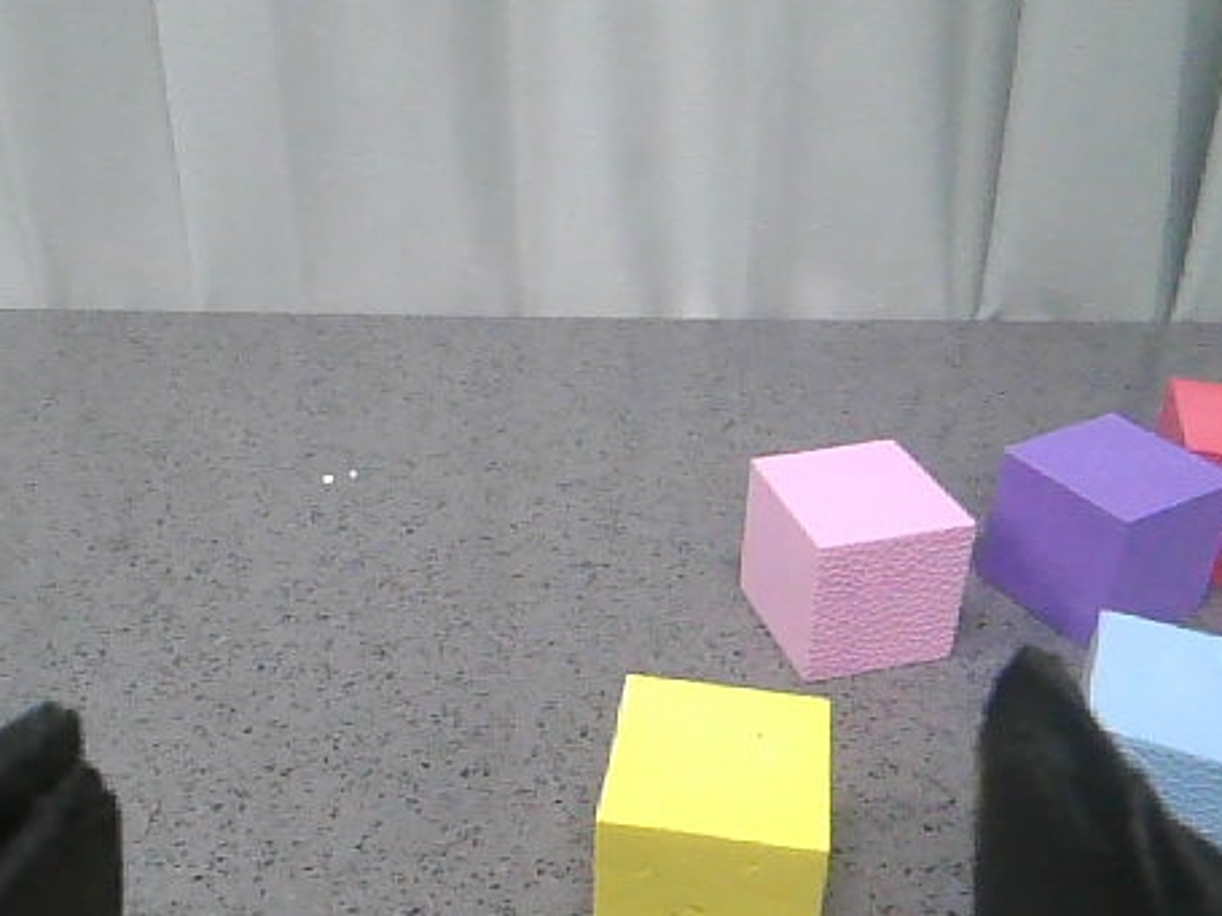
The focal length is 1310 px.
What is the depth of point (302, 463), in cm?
61.0
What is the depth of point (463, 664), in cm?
48.7
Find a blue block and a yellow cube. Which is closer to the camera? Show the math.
Blue block: pixel (1209, 710), depth ~ 38.0 cm
Yellow cube: pixel (715, 804), depth ~ 34.3 cm
Comparison: 34.3 < 38.0
Answer: yellow cube
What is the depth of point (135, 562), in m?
0.543
